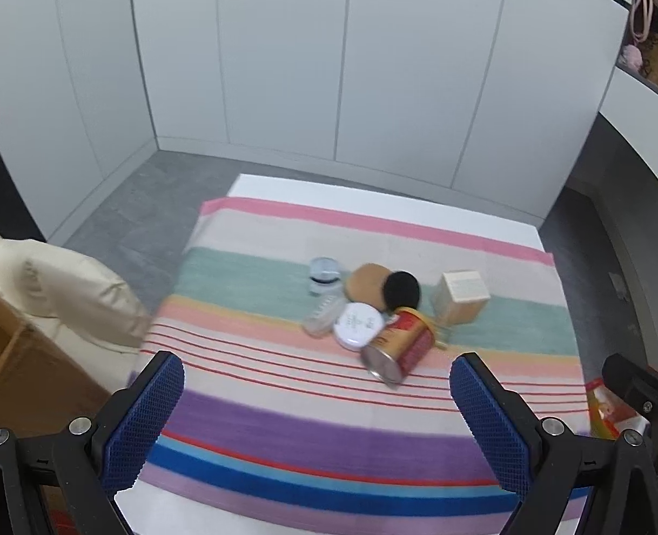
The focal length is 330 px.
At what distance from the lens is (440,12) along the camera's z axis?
735 mm

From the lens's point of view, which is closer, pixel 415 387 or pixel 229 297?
pixel 415 387

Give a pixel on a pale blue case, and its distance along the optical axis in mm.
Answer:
(323,271), 405 mm

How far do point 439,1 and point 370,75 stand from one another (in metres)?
0.356

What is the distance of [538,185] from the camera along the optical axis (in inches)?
41.94

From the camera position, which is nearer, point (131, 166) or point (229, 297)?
point (229, 297)

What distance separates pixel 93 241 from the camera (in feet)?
3.353

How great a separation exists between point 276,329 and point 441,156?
1.013 m

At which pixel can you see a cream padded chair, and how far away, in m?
[48, 292], 0.325 m

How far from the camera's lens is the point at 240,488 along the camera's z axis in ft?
0.818

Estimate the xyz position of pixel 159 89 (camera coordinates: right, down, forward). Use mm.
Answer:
(-744, -788, 1176)

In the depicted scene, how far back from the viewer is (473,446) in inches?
11.30

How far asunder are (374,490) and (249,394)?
0.517 ft

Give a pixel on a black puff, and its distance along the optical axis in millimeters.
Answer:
(401,290), 384 millimeters

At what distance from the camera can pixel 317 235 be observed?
1.520ft

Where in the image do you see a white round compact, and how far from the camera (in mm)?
(358,325), 359 mm

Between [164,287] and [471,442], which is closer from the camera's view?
[471,442]

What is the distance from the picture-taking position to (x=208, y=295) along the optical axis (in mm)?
383

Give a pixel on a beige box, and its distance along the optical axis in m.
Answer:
[463,295], 0.349 m

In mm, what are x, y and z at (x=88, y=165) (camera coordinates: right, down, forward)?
(-956, -408, 1022)

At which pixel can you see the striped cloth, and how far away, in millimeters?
(318, 437), 290 millimeters

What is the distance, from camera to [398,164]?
3.939 feet

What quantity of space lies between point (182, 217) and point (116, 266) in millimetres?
306
